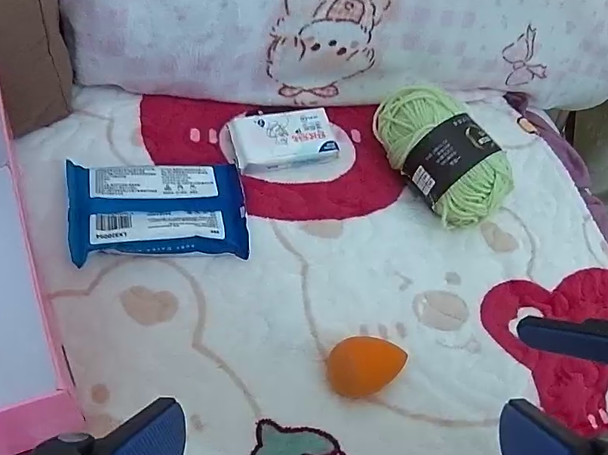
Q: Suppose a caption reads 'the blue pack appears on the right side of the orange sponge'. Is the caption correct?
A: No
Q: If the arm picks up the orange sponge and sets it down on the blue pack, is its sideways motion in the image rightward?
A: No
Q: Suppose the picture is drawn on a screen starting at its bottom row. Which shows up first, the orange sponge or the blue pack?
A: The orange sponge
